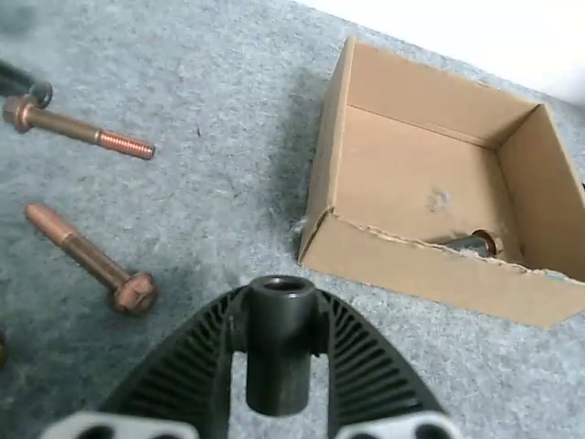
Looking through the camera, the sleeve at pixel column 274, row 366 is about 11.0 cm away.
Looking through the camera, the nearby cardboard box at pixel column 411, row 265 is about 20.0 cm away.
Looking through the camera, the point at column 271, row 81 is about 30.7 cm away.
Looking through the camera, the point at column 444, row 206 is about 27.5 cm away.
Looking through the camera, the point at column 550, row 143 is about 27.3 cm away.
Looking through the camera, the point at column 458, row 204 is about 28.0 cm away.
